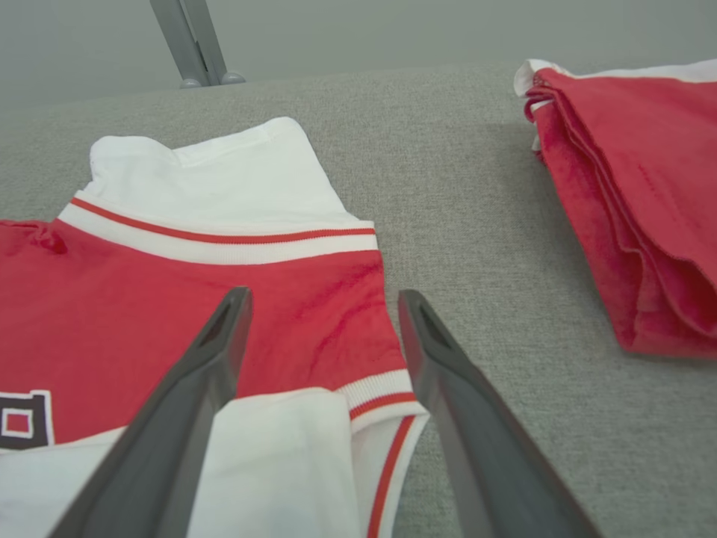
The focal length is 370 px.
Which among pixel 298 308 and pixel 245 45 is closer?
pixel 298 308

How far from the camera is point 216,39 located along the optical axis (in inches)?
20.33

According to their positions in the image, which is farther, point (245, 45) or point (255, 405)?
point (245, 45)

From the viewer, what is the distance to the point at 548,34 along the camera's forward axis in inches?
21.67

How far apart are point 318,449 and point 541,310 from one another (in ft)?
0.345

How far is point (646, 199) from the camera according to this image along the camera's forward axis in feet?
0.456

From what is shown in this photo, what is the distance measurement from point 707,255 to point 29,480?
23.6cm

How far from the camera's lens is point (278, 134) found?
0.750 ft

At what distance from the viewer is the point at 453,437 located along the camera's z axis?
0.241 ft

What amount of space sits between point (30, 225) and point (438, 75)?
0.959 ft

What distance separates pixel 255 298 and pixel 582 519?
12.3 centimetres

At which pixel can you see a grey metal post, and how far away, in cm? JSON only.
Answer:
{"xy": [190, 41], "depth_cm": 51.5}

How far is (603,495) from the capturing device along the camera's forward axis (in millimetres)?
126

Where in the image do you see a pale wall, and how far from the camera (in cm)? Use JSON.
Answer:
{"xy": [430, 29], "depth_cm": 53.3}

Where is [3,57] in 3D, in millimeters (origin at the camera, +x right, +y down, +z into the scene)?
(-548, -330, 486)

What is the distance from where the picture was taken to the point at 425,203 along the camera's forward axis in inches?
7.65

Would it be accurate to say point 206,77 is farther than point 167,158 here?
Yes

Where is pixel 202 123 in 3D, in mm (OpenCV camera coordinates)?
(-108, -102, 246)

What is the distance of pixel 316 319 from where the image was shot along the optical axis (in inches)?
5.93
